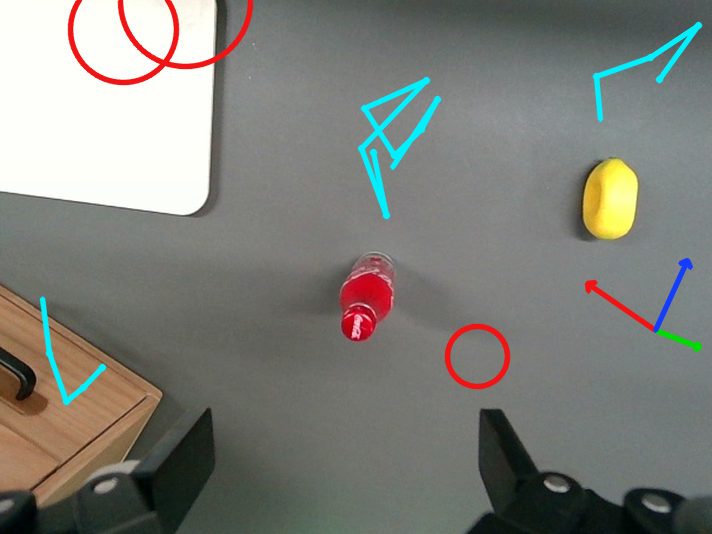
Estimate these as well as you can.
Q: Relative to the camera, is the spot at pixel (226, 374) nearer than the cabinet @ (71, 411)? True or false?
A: false
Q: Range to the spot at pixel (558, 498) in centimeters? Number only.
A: 9.0
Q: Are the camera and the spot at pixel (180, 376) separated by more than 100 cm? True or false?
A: false
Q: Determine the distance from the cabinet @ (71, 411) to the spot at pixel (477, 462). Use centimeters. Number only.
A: 49.6
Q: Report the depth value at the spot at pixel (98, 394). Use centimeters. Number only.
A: 55.7
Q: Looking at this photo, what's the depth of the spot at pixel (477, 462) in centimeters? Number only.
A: 59.5
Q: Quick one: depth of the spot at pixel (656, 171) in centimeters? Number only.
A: 49.2
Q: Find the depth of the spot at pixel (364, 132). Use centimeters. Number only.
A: 51.9
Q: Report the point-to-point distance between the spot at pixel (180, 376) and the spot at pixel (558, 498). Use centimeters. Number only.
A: 60.5
